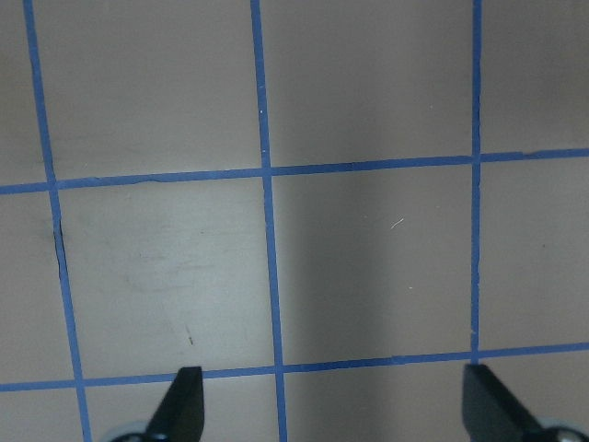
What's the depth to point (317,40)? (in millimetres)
Approx. 465 mm
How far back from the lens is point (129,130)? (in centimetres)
Approx. 47.1 cm
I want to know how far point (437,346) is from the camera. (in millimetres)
Approx. 520 mm
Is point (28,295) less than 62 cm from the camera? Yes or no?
Yes
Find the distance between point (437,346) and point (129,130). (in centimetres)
Approx. 44.1 cm
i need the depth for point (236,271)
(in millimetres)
Approx. 498 mm
